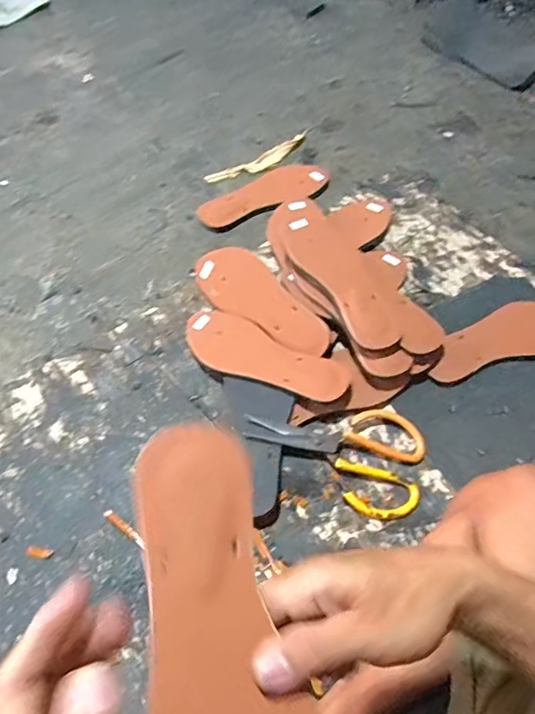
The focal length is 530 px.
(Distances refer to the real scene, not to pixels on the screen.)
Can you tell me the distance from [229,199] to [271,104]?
26.5 cm

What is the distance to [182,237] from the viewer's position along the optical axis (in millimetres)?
860

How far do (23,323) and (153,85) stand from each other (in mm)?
586

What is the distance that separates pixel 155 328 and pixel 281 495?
305 millimetres

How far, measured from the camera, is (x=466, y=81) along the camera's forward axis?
3.387 feet

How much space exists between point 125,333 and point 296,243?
27.5 cm

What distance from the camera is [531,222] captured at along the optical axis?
85.8 cm

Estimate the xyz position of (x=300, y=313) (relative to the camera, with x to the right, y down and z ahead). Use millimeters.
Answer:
(45, -59, 720)

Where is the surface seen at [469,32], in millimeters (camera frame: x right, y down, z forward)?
(417, -671, 1088)

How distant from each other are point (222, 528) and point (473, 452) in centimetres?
45.5

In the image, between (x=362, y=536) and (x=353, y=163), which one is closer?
(x=362, y=536)

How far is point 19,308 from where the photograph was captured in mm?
786

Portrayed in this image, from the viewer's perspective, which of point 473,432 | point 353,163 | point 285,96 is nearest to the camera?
point 473,432

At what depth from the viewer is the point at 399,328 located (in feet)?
2.28

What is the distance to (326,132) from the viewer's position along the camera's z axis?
3.225ft

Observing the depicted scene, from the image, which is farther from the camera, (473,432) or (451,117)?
(451,117)

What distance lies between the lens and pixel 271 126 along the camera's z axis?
39.38 inches

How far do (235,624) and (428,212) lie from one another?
2.448 ft

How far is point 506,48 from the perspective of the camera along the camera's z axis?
3.375 ft

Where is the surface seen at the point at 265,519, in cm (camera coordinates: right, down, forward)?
(-0.2, 18.7, 60.7)

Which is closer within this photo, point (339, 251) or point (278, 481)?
point (278, 481)

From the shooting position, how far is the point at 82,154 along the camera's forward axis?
3.178 ft

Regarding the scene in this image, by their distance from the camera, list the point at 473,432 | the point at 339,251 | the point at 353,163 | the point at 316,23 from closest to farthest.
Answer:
the point at 473,432 → the point at 339,251 → the point at 353,163 → the point at 316,23
